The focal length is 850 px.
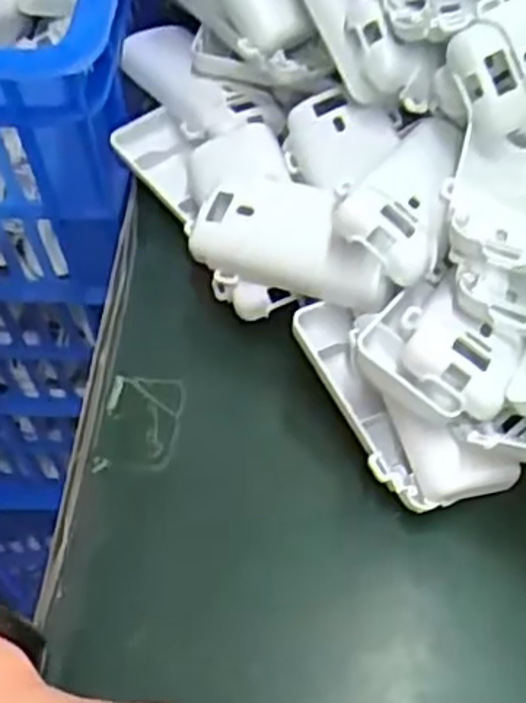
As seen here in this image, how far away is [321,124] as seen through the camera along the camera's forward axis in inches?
15.32

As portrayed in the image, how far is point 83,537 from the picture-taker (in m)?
0.32

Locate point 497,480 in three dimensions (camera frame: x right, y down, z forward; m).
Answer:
(0.089, 0.049, 0.315)

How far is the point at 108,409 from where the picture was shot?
1.191 ft

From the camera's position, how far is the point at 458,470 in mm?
311

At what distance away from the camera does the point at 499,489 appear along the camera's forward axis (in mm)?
318

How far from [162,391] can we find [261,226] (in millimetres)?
80

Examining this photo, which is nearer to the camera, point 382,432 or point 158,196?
point 382,432

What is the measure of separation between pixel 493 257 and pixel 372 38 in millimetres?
122

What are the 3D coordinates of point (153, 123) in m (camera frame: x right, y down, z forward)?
(-0.053, -0.109, 0.444)

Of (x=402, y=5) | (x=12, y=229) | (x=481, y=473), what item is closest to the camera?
(x=481, y=473)

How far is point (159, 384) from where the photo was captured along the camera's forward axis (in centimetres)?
36.8

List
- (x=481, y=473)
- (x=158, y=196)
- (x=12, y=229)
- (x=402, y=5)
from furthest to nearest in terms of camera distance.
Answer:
1. (x=12, y=229)
2. (x=158, y=196)
3. (x=402, y=5)
4. (x=481, y=473)

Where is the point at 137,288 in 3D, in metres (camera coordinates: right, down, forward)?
(-0.057, -0.027, 0.400)

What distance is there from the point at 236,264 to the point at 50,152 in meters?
0.13

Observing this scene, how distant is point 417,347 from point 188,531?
109 mm

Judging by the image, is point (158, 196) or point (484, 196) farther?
point (158, 196)

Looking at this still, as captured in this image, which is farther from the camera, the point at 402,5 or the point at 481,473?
the point at 402,5

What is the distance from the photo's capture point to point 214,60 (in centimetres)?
42.7

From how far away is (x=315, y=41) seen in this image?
1.347 feet

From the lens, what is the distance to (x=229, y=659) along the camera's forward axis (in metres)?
0.29

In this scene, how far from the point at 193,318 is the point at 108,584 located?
130 millimetres

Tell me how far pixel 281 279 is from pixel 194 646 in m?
0.15
